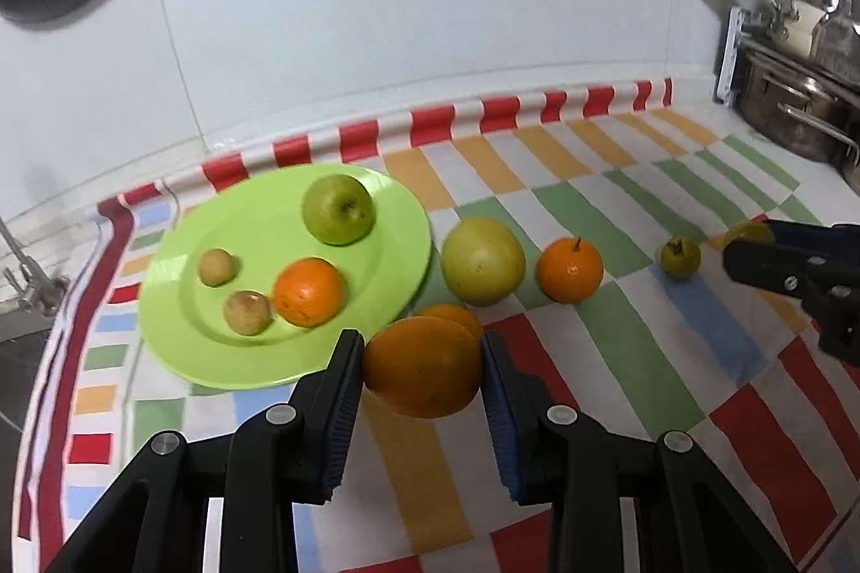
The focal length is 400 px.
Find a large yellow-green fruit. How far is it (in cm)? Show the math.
Position in the image: (482, 260)
Opposite edges: (450, 230), (512, 292)
Size in pixels = √((512 − 450)² + (292 − 230)²) = 88 px
True size ≈ 4.9 cm
Depth = focal length × true size ÷ size in pixels = 400 × 4.9 ÷ 88 = 22.3 cm
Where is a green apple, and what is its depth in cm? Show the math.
Position in the image: (339, 210)
Opposite edges: (326, 176), (349, 245)
Size in pixels = √((349 − 326)² + (245 − 176)²) = 73 px
True size ≈ 5.0 cm
Depth = focal length × true size ÷ size in pixels = 400 × 5.0 ÷ 73 = 27.4 cm
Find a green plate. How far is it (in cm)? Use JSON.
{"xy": [245, 351], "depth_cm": 20.8}
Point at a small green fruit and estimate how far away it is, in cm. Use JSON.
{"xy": [680, 259], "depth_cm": 22.1}
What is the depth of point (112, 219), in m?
0.333
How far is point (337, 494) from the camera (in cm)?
15.3
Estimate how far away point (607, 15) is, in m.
0.379
